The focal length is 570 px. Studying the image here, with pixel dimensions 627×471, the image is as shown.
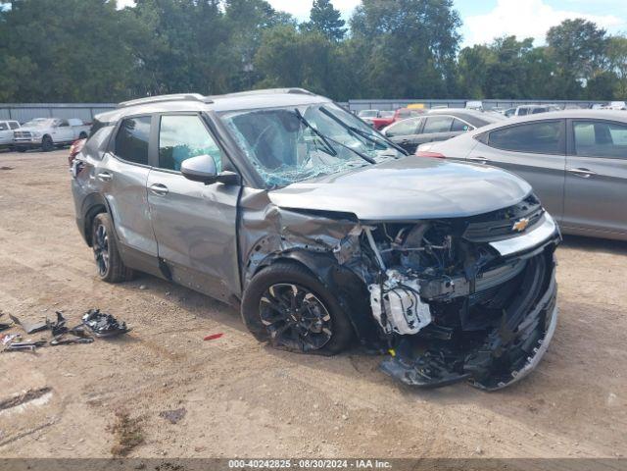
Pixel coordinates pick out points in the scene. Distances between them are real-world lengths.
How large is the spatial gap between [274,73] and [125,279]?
62.7 m

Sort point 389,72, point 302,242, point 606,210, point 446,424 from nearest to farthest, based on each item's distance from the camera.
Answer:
point 446,424 → point 302,242 → point 606,210 → point 389,72

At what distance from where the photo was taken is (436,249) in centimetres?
363

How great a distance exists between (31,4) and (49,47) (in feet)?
9.95

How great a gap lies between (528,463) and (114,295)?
417cm

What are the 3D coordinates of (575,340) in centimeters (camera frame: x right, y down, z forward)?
(194, 78, 422)

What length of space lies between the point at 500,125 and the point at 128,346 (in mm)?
5249

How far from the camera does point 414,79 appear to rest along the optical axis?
229ft

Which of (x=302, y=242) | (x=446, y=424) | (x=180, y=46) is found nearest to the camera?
(x=446, y=424)

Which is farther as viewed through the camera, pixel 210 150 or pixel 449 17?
pixel 449 17

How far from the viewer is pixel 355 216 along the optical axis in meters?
3.63

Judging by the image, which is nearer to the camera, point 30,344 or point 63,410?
point 63,410

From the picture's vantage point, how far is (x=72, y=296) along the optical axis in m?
5.67

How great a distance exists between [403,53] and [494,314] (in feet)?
232

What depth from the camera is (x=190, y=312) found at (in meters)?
5.15

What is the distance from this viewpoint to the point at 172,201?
4738 mm

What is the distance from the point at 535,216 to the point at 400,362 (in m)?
1.44

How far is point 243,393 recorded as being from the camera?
3.71m

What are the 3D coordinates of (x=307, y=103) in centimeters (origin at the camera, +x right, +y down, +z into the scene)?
(-6, -120, 518)

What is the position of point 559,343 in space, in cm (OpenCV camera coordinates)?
(181, 79, 417)

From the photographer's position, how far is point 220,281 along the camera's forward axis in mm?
4492

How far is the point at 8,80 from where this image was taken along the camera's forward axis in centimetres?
3859
